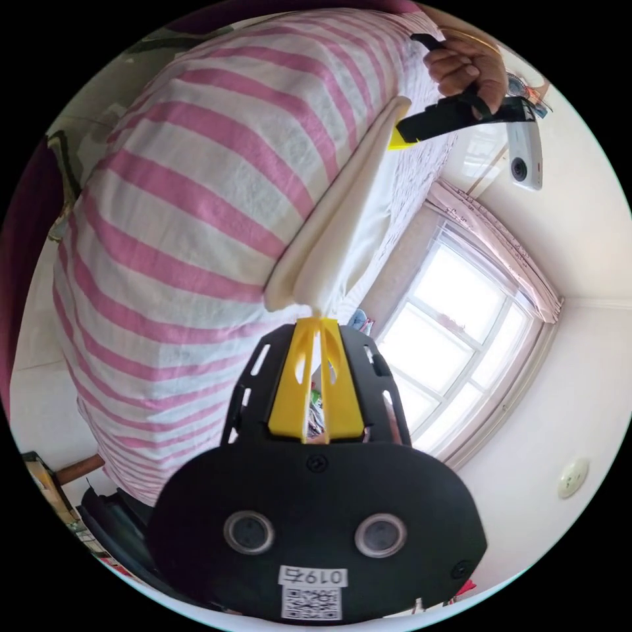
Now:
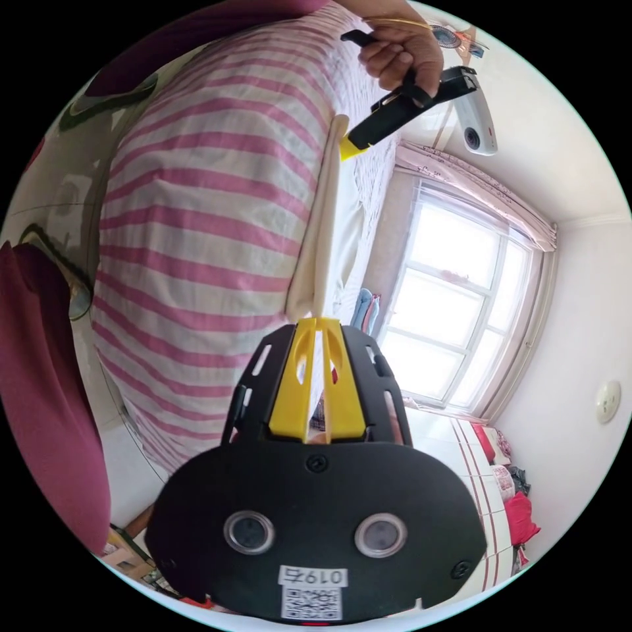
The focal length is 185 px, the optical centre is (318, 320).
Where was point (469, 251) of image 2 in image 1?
[472, 302]
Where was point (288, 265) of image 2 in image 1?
[288, 222]
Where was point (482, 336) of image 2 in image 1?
[462, 387]
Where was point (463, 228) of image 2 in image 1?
[472, 278]
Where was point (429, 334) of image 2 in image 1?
[411, 373]
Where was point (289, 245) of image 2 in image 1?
[300, 195]
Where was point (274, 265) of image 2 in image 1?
[265, 205]
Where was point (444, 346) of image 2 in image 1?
[422, 388]
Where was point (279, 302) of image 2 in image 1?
[260, 271]
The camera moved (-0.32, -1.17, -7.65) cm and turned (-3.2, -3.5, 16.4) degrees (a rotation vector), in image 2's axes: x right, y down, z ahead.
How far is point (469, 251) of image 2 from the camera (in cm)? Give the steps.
Same point in image 1: (472, 302)
Lens distortion: too large to triangulate
Depth by eye ≈ 206.0 cm
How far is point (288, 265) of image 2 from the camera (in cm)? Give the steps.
Same point in image 1: (288, 222)
Lens distortion: too large to triangulate
Depth by eye ≈ 19.9 cm
